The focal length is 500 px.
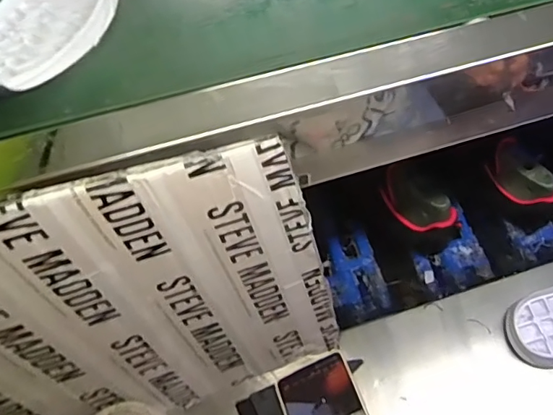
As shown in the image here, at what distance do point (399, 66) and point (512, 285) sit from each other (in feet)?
1.21

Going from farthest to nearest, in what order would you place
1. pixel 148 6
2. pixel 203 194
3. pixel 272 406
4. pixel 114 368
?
1. pixel 272 406
2. pixel 114 368
3. pixel 148 6
4. pixel 203 194

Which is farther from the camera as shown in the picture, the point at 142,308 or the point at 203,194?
the point at 142,308

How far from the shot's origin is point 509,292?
579 millimetres

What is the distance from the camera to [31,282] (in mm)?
408

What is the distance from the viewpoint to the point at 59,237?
1.252 ft

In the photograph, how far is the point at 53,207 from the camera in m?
0.36

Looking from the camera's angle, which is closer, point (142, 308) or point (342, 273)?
point (142, 308)

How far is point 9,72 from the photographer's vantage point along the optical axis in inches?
16.40

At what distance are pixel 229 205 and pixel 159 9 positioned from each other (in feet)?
0.61

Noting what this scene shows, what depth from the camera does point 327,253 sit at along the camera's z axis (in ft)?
2.31

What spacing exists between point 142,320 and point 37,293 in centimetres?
8.6

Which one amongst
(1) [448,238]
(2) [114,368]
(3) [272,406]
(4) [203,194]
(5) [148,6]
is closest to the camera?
(4) [203,194]

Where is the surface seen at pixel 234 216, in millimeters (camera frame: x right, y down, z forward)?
(-28, 6, 393)

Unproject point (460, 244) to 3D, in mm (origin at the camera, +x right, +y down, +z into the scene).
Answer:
(253, 52, 663)

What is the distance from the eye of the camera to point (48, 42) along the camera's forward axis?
430 millimetres

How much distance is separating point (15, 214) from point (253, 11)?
0.23 metres

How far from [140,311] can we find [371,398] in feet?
0.88

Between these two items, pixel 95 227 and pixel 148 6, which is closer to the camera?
pixel 95 227

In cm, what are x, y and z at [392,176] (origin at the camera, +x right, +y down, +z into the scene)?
(15.0, -4.0, 63.3)

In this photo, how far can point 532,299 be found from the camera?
1.837ft

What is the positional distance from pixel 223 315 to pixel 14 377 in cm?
17.6

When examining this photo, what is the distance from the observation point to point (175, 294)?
0.45m
